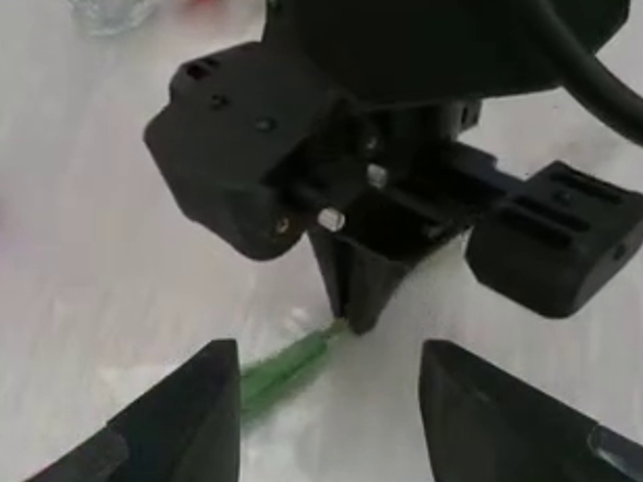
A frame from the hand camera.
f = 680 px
1. depth check: the spot at pixel (155, 441) vs the spot at pixel (575, 136), which is farther
a. the spot at pixel (575, 136)
b. the spot at pixel (155, 441)
a
2. Find the distance between the spot at pixel (295, 443) and the camera.
a. 17.6 cm
b. 27.1 cm
b
3. closest to cam between the spot at pixel (593, 274) and the spot at pixel (111, 159)?
a. the spot at pixel (593, 274)
b. the spot at pixel (111, 159)
a
4. the depth at the spot at pixel (28, 435)?
a. 57.3 cm
b. 29.0 cm
b
5. From where this photo was taken, how far away is the spot at pixel (368, 259)?
a. 54.8 cm
b. 238.4 cm
c. 26.2 cm
d. 114.3 cm
c
